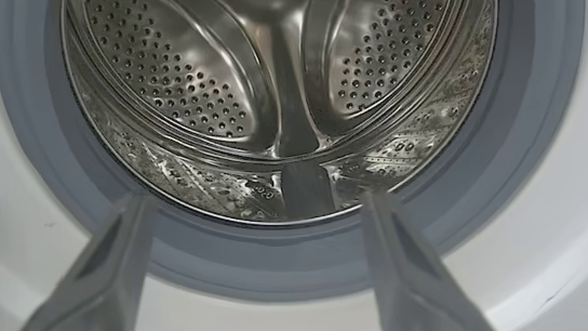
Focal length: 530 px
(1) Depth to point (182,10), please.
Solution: 26.7 in
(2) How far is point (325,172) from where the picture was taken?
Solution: 29.1 in
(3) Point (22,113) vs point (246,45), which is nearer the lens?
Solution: point (22,113)
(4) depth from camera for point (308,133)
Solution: 30.6 in
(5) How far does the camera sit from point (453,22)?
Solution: 28.2 in
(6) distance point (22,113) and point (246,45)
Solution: 16.4 in
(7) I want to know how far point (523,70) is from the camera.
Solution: 13.2 in
